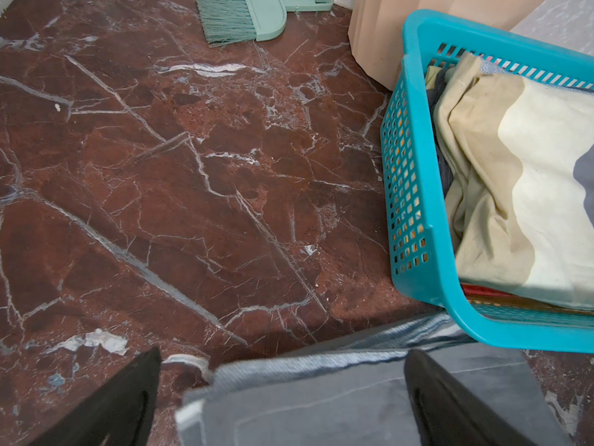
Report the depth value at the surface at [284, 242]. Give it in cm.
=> 24.5 cm.
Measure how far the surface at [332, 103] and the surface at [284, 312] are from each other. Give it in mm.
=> 240 mm.
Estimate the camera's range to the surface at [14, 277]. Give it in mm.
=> 180 mm.
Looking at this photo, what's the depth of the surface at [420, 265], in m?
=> 0.198 m.
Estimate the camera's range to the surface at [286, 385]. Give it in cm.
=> 20.1 cm.
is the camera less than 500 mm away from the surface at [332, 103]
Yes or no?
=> Yes.
